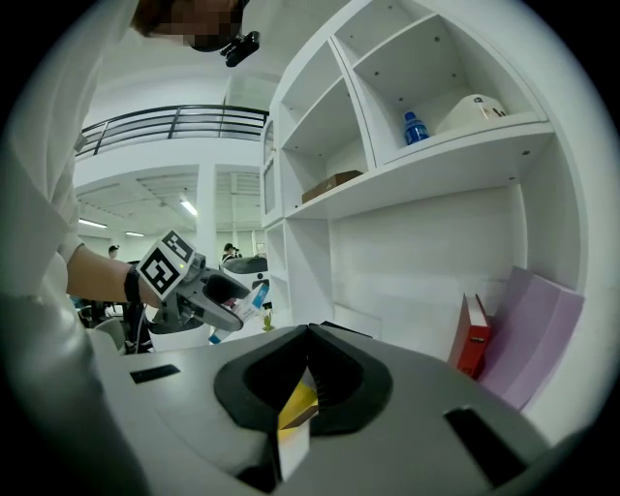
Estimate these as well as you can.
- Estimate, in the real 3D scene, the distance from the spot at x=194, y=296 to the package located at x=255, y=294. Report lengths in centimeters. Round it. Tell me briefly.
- It comes to 10 cm.
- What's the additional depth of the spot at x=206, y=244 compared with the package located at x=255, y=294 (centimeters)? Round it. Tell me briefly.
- Estimated 136 cm.
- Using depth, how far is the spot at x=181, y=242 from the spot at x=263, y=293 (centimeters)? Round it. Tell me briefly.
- I'd say 17 cm.
